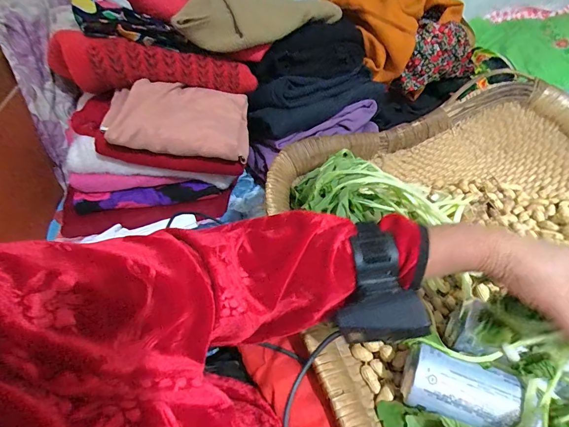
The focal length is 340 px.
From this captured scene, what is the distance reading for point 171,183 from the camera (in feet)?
2.187

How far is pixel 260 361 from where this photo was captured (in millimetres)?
354

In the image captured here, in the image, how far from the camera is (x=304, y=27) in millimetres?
672

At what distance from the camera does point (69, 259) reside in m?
0.203

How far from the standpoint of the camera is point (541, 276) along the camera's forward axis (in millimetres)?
255

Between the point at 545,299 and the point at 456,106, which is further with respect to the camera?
the point at 456,106

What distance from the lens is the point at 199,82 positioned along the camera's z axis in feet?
2.018

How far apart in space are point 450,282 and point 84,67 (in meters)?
0.684

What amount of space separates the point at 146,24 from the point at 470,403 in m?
0.701

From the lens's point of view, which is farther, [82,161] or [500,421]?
[82,161]

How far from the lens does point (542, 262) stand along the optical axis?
25.6 cm

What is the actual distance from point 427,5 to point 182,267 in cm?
83.1

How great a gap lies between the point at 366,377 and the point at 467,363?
103 mm

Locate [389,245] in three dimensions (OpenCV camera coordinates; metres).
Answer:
(0.086, 0.026, 0.276)

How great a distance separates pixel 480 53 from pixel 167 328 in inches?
40.47

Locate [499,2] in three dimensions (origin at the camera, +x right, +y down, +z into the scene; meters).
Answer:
(0.799, -0.784, 1.249)

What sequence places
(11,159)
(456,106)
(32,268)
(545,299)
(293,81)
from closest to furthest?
(32,268) < (545,299) < (456,106) < (293,81) < (11,159)

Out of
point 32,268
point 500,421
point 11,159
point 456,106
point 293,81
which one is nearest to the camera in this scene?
point 32,268

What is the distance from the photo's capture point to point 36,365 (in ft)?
0.542

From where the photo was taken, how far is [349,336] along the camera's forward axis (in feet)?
0.901

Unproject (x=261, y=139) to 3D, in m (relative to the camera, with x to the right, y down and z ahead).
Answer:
(-0.048, -0.155, 0.704)

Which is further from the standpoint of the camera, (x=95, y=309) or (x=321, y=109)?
(x=321, y=109)

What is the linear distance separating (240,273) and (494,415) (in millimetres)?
255
